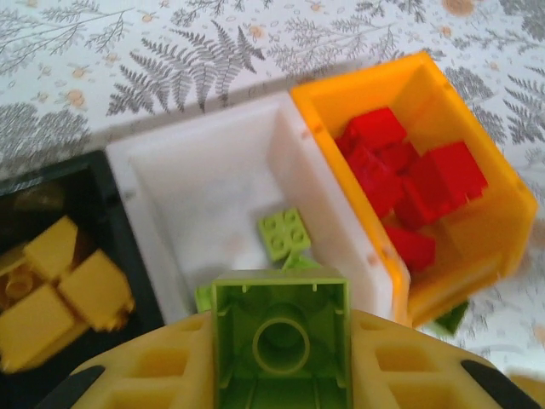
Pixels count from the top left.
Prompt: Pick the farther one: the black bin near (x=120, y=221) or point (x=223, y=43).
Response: point (x=223, y=43)

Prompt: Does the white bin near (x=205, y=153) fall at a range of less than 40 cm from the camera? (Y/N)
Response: Y

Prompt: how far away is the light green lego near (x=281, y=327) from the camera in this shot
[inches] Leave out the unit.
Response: 3.3

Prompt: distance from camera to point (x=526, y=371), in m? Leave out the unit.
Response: 0.258

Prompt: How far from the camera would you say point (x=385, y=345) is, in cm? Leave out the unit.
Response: 7.0

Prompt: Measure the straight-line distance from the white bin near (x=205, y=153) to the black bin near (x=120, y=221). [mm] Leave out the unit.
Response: 77

